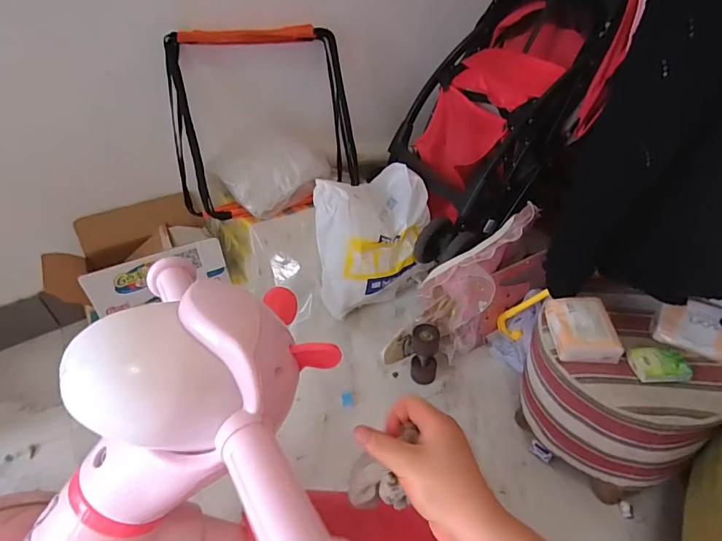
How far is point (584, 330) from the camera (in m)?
0.686
